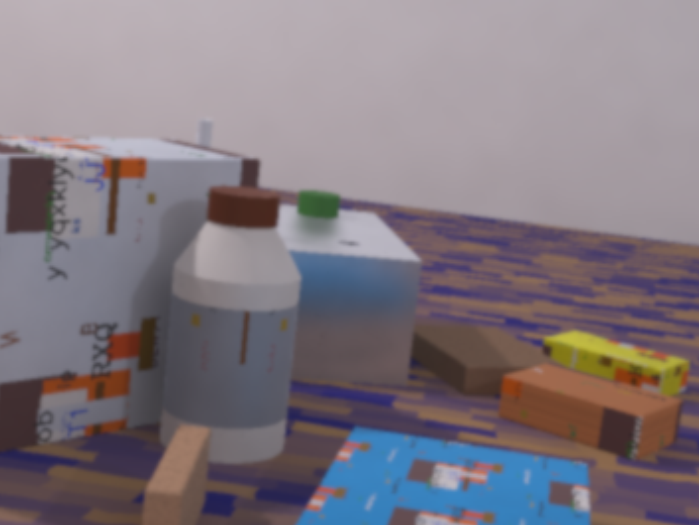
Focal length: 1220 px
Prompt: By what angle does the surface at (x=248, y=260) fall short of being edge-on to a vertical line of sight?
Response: 32°.

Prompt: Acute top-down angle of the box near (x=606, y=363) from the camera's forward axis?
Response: 51°.

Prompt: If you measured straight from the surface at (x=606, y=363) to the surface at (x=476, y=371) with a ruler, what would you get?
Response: 9.2 cm.

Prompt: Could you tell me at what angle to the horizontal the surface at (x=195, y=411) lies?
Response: 90°.

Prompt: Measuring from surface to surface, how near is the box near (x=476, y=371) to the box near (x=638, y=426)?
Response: 1.3 cm.

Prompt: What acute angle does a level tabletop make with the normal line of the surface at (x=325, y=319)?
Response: 0°.

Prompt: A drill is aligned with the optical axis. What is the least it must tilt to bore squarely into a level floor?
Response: 80°.

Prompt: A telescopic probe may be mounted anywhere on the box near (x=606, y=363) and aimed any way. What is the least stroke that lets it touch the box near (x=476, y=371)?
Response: 1.4 cm.

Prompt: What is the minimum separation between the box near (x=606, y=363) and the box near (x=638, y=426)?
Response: 6.1 cm.

